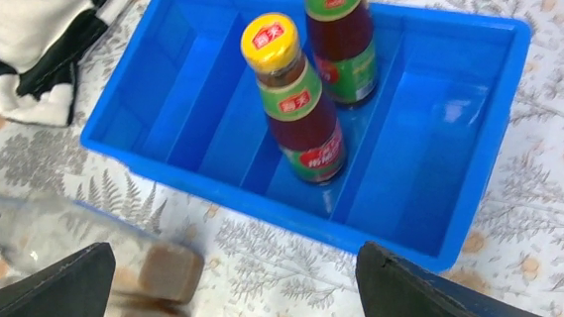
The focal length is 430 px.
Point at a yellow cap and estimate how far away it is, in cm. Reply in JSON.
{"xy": [270, 44], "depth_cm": 24.2}
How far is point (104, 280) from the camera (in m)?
0.140
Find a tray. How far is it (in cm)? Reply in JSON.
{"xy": [457, 82], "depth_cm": 39.0}
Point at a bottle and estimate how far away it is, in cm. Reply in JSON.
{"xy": [302, 117], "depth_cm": 29.3}
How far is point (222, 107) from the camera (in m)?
0.460
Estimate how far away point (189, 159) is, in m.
0.437
